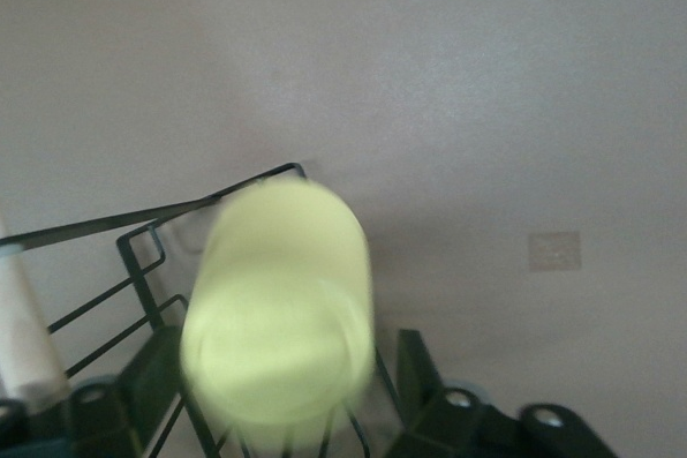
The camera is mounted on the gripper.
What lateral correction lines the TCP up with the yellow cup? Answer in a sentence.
Centering the tool tip on the yellow cup calls for a sideways translation of 2 millimeters to the left.
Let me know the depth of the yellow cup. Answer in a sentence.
The z-distance from the camera to the yellow cup is 127 millimeters.
